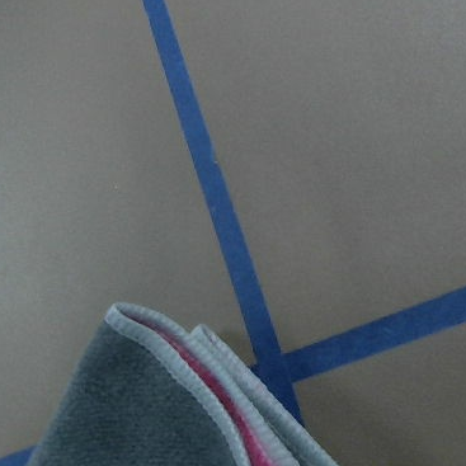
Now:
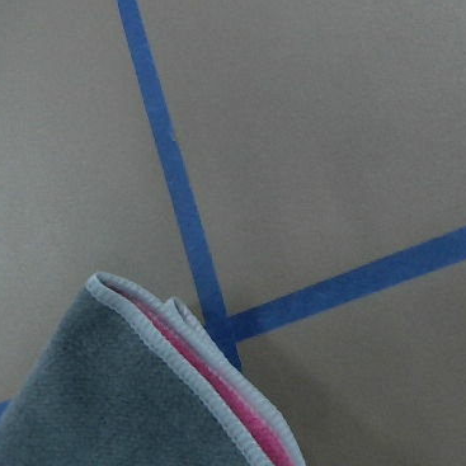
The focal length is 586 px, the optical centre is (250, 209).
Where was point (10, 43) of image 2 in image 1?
out of view
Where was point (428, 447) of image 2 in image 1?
out of view
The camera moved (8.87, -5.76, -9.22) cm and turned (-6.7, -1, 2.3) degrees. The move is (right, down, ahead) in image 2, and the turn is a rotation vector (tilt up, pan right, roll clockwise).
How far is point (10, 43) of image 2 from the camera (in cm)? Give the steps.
Match in image 1: out of view, so can't triangulate
Depth by eye ≈ 35.2 cm
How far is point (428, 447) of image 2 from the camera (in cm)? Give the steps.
Match in image 1: out of view, so can't triangulate
Depth by eye ≈ 23.0 cm
